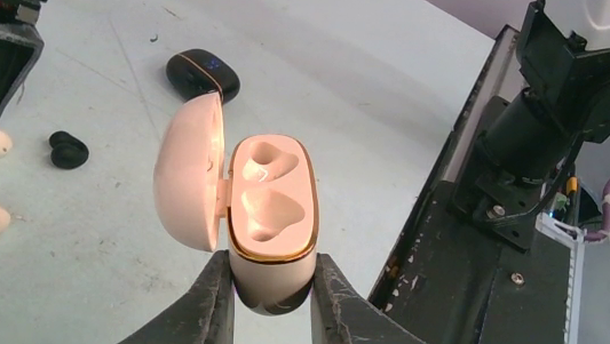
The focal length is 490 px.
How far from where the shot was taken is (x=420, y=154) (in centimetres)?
42.9

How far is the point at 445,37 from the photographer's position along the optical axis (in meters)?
0.612

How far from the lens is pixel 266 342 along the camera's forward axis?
0.862ft

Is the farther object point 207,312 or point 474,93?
point 474,93

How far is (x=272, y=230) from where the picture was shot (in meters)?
0.120

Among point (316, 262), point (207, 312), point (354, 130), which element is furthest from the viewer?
point (354, 130)

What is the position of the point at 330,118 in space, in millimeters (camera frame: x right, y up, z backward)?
(21, 45, -420)

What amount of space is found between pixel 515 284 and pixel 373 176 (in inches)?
5.08

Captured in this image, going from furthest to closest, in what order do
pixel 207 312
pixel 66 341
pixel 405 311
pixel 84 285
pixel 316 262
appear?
1. pixel 405 311
2. pixel 84 285
3. pixel 66 341
4. pixel 316 262
5. pixel 207 312

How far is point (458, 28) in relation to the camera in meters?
0.642

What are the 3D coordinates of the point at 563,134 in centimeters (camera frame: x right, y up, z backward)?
(19.7, 2.8, -38.4)

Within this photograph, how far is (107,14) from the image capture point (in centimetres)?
41.3

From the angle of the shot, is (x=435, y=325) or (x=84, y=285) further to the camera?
(x=435, y=325)

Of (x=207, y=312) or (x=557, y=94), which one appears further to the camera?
(x=557, y=94)

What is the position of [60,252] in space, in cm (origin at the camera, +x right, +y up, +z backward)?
(-13.2, -4.3, -25.7)

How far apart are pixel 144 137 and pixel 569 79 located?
11.39 inches

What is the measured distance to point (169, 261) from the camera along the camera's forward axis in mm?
276

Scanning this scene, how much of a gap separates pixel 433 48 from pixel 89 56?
0.374 meters

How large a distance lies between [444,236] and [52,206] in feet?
0.871

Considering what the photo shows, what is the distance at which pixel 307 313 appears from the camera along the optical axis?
11.19 inches

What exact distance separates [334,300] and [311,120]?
31.3 centimetres

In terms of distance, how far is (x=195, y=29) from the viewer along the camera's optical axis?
44.1 centimetres

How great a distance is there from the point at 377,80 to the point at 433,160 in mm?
106
